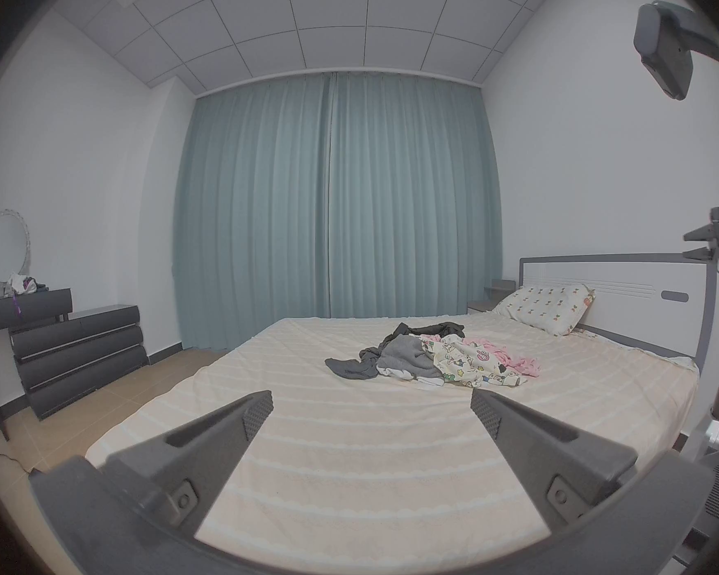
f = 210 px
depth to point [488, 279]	190 centimetres
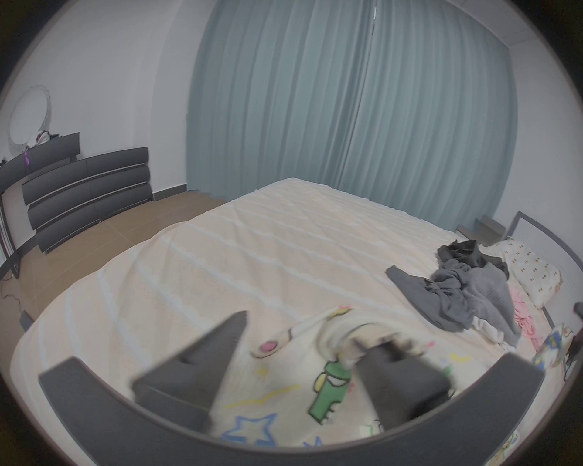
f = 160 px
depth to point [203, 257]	26 centimetres
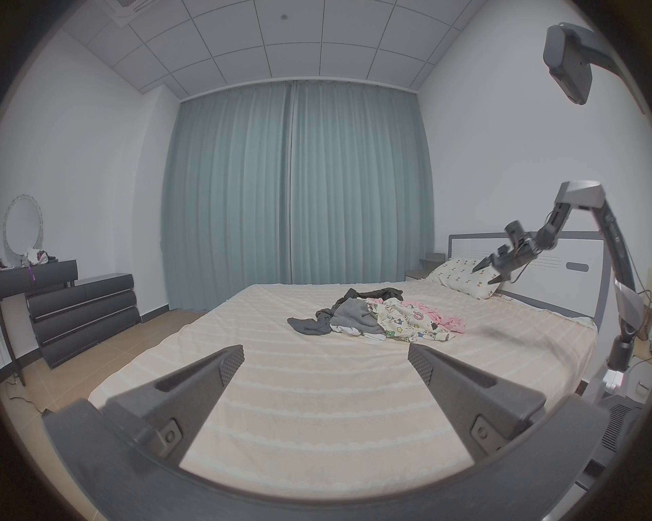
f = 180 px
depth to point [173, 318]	157 centimetres
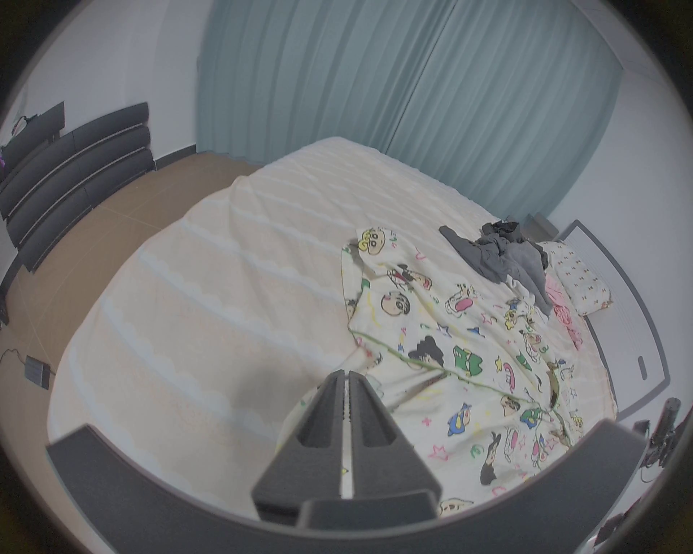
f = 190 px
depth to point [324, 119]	107 centimetres
